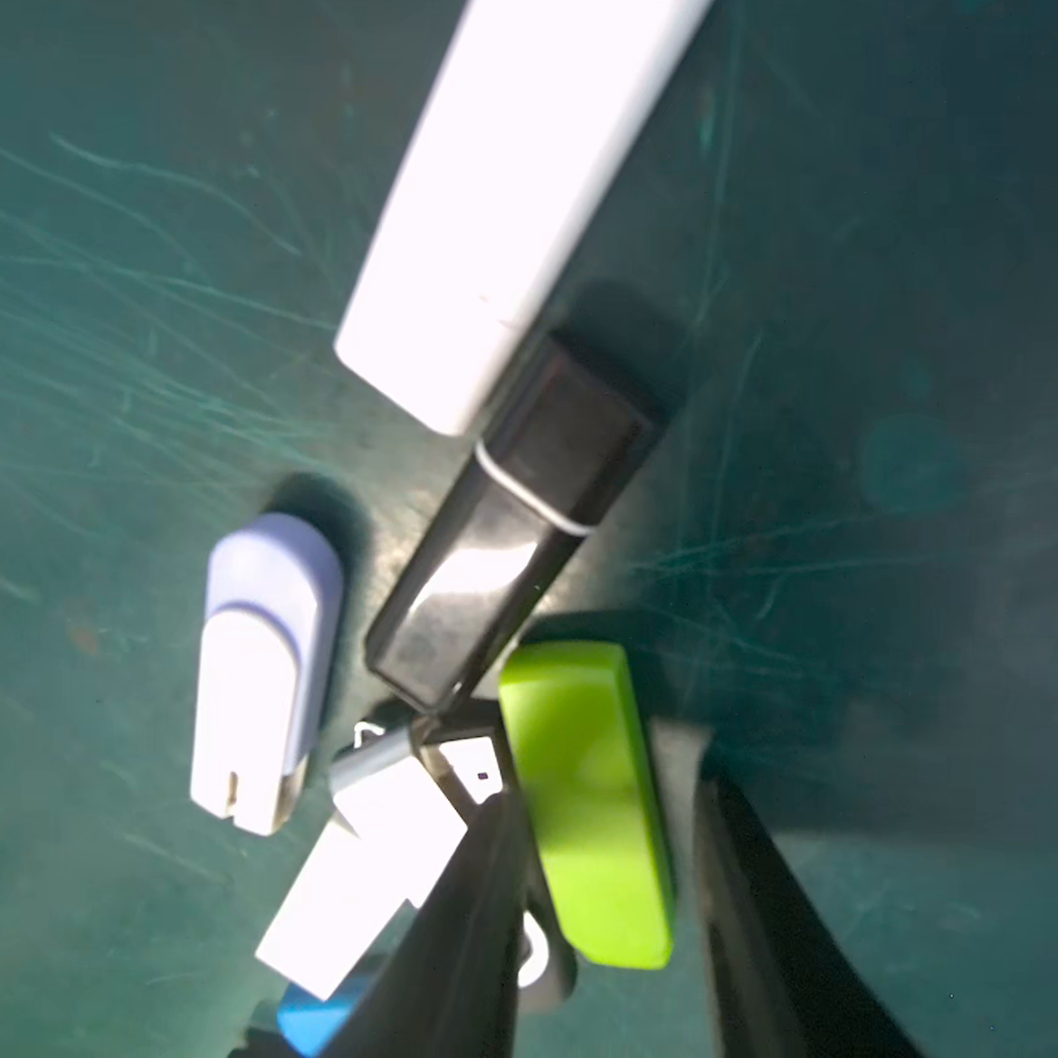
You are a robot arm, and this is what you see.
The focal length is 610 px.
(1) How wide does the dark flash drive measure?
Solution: 0.018 meters
